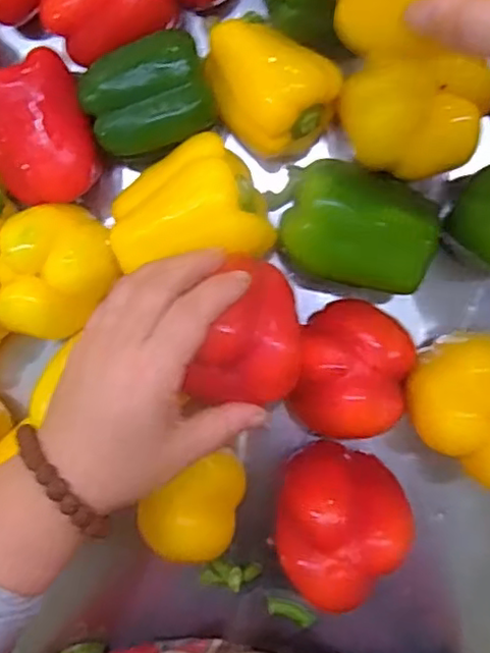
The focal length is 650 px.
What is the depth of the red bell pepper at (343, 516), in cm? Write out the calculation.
Edge pixels: (339, 443), (339, 613)
Actual span ≈ 10.5 cm
Span in the image = 613 - 443 = 170 px
Distance from the camera = focal length × actual span / span in the image = 650 × 10.5 / 170 = 40.1 cm
